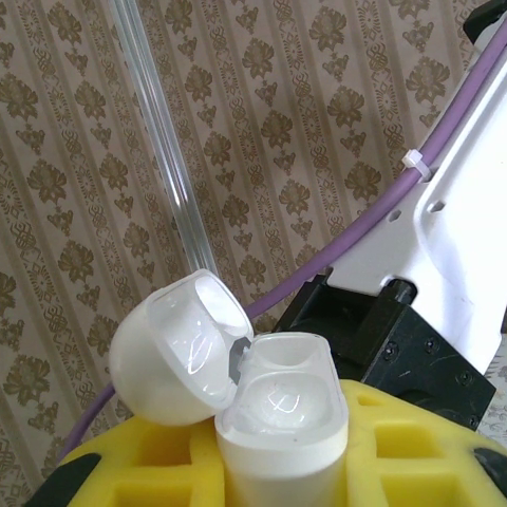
Estimate the camera's range to the lid. Report lengths in inches. It's 2.3 inches away.
What's the distance from my viewpoint to the white charging case? Report lengths in inches. The depth is 2.4 inches.
how far is the lid at pixel (175, 354) from the white charging case at pixel (281, 423) in real life
Report lengths in inches. I'd say 0.7 inches.
how wide the lid is? Report lengths in inches. I'd estimate 0.8 inches.
